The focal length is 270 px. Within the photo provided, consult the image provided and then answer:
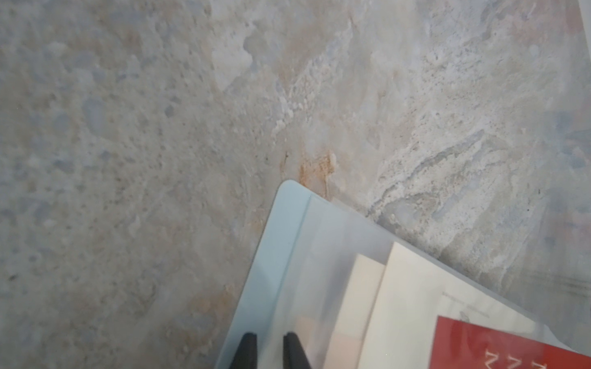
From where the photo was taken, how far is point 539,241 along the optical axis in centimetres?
27.5

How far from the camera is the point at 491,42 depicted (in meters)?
0.208

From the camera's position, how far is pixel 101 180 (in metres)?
0.069

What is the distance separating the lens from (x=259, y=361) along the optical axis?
98 millimetres

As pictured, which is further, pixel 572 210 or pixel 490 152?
pixel 572 210

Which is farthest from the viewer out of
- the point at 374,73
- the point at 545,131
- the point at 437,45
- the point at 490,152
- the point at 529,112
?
the point at 545,131

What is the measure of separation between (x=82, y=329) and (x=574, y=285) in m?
0.483

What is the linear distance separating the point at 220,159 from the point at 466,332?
0.514 feet

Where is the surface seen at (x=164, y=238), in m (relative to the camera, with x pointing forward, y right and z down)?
(0.079, -0.040, 0.015)

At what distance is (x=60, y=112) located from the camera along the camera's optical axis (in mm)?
64

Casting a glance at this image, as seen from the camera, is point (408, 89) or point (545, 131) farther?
point (545, 131)

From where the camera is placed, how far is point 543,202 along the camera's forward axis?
280mm

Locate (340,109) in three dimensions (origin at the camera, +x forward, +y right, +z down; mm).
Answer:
(122, 19, -31)

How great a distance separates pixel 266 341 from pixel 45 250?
7.5 centimetres

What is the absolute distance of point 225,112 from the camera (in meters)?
0.090

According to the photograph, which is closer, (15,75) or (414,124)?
(15,75)

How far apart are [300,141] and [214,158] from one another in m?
0.036

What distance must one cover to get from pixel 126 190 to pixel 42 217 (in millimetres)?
20

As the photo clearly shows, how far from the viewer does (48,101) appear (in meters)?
0.063

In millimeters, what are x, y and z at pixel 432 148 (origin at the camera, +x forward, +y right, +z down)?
(165, 77, -19)

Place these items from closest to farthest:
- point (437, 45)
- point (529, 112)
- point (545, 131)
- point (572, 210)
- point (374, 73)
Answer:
point (374, 73)
point (437, 45)
point (529, 112)
point (545, 131)
point (572, 210)

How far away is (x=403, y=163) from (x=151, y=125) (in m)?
0.121

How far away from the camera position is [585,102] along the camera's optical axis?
362 millimetres
